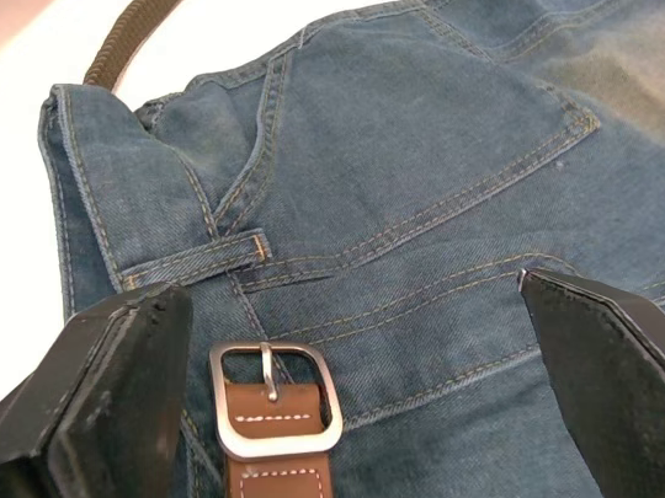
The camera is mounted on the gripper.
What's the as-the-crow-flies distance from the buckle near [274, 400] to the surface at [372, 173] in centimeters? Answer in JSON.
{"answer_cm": 10.2}
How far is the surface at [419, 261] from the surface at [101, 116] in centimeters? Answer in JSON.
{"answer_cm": 12.8}
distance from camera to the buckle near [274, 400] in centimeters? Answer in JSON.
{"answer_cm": 12.5}
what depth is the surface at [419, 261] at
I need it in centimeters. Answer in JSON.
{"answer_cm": 17.5}
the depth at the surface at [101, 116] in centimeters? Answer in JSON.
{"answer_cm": 17.4}
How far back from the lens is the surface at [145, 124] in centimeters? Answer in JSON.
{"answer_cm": 19.4}
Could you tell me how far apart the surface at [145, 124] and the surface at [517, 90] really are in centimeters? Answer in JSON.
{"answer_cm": 16.4}
